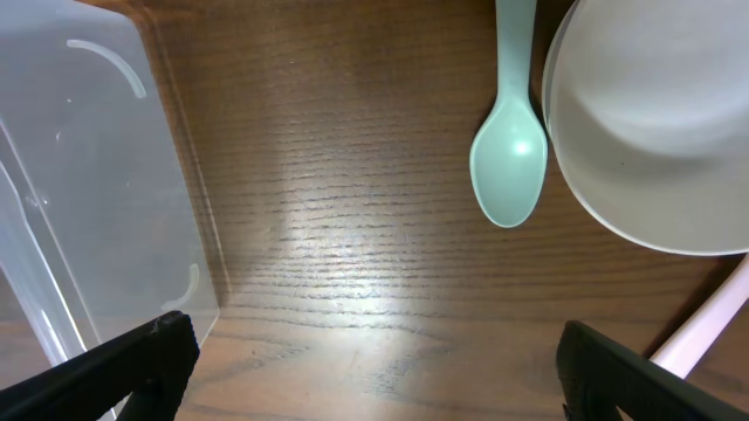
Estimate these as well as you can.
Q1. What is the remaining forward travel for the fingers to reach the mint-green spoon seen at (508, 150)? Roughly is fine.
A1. 3 inches or so.

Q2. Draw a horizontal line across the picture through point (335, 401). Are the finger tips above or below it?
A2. The finger tips appear above point (335, 401) in the picture.

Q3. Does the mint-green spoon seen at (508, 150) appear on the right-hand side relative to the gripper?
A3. Yes

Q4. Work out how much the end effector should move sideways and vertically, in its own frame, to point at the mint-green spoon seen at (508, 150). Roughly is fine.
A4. The gripper should go 2 inches right and 1 inch up.

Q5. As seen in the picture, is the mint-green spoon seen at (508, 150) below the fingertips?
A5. No.

